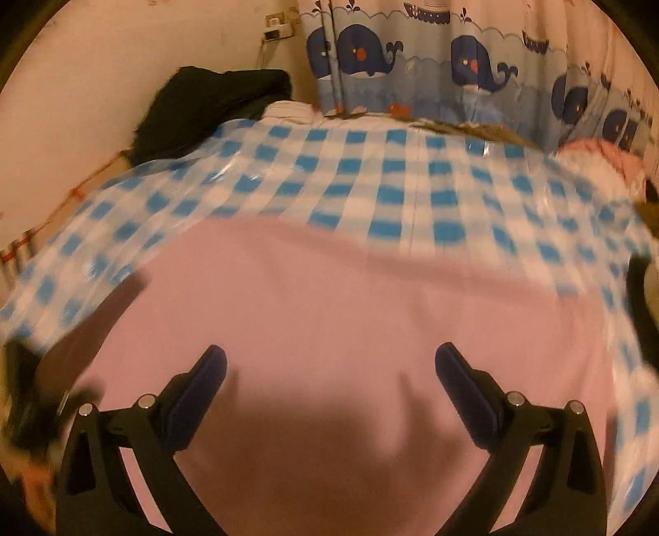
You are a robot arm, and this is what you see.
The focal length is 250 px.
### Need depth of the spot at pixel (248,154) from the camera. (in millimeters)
573 millimeters

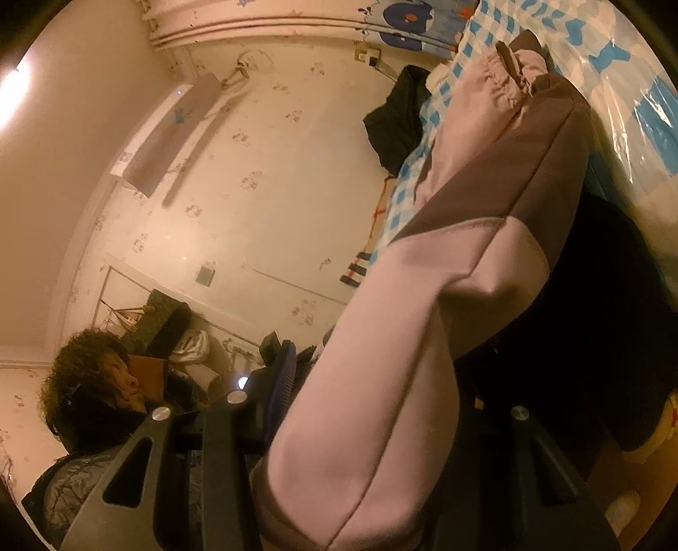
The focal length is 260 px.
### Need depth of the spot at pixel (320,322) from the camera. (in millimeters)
1107 millimeters

